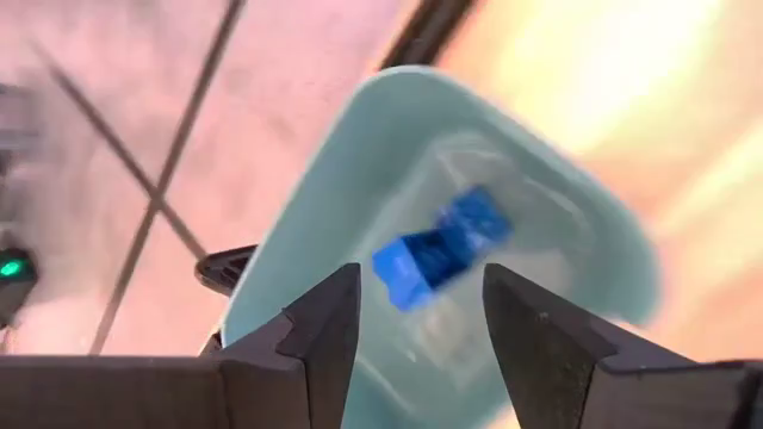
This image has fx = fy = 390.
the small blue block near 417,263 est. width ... 1.6in
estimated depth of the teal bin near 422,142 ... 9.1in
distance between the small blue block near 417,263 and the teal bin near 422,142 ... 3.1in
